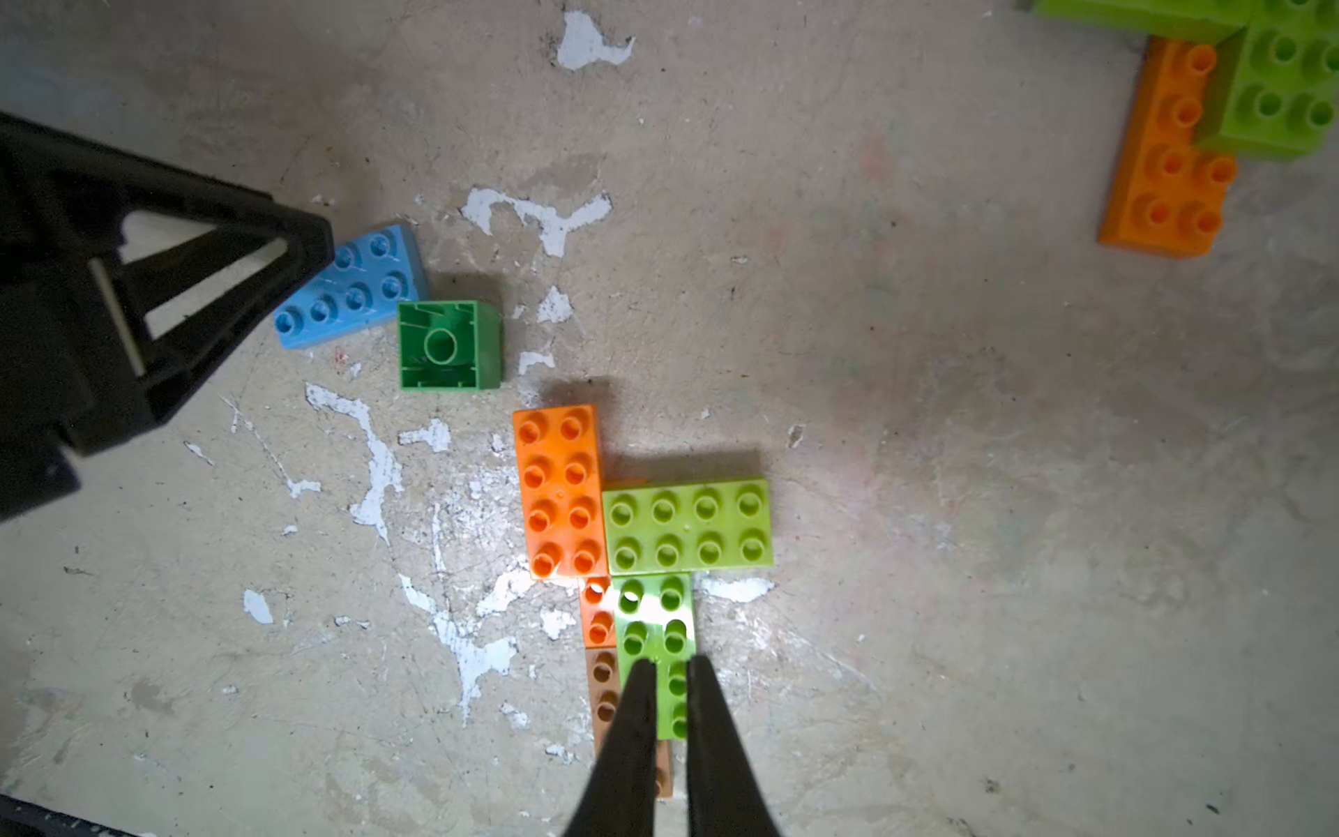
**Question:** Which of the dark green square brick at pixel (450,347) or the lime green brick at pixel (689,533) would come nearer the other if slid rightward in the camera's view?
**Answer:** the dark green square brick

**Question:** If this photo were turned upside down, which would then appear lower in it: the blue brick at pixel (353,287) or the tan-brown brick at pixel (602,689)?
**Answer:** the blue brick

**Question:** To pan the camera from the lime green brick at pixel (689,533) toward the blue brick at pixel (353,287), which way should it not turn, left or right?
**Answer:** right

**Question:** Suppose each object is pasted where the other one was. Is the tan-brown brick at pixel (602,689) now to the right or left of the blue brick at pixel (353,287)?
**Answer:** left

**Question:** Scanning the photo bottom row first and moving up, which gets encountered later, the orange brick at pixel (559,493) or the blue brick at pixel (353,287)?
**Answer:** the blue brick

